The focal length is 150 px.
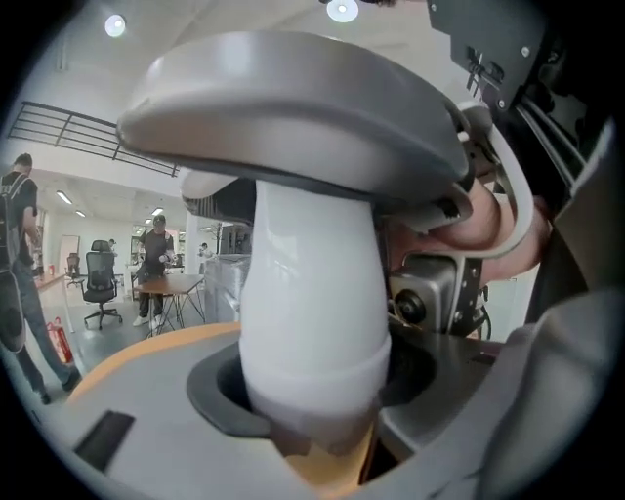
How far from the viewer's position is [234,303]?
5.005 ft

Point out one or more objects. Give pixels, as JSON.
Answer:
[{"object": "white spray bottle", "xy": [313, 292]}]

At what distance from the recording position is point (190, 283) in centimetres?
181.9

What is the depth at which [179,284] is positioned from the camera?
1.67 m

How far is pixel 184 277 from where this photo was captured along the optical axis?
209.4cm
